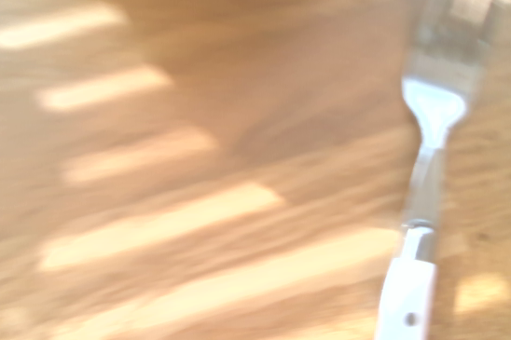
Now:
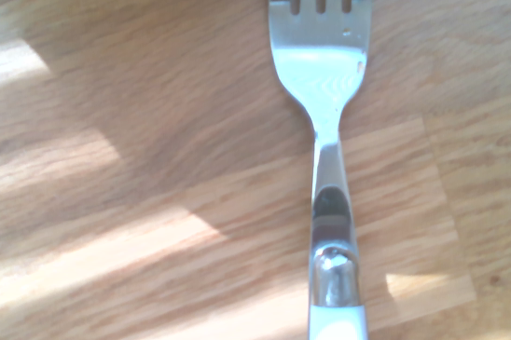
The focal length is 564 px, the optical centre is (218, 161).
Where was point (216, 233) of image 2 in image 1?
[278, 202]
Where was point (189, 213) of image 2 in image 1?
[257, 187]
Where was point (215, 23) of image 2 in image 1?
[277, 48]
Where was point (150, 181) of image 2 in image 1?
[229, 162]
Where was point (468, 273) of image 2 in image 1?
[461, 231]
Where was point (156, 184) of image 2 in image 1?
[233, 165]
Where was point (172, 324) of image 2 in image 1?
[245, 266]
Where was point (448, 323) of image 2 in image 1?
[448, 268]
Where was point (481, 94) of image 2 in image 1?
[471, 100]
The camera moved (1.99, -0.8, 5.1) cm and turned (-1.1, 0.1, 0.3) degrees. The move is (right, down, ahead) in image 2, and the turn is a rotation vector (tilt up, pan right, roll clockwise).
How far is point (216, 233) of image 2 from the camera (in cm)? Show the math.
Match in image 1: (278, 202)
Lens distortion: small
Corrected for the turn = (278, 202) rotated by (1.1, -0.1, -0.3) degrees = (277, 191)
Shift in x = 277 - 216 = 61 px
Pixels from centre = 277 - 218 = 59 px
Depth = (focal length * move right - pixels from centre * move ahead) / shift = (564 * 1.99 - 59 * 5.1) / 61 = (1122.36 - 300.9) / 61 = 821.46 / 61 = 13.5 cm
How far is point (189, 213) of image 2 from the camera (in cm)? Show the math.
Match in image 1: (257, 187)
Lens distortion: small
Corrected for the turn = (257, 187) rotated by (1.1, -0.1, -0.3) degrees = (256, 176)
Shift in x = 256 - 189 = 67 px
Pixels from centre = 256 - 218 = 38 px
Depth = (focal length * move right - pixels from centre * move ahead) / shift = (564 * 1.99 - 38 * 5.1) / 67 = (1122.36 - 193.8) / 67 = 928.56 / 67 = 13.9 cm
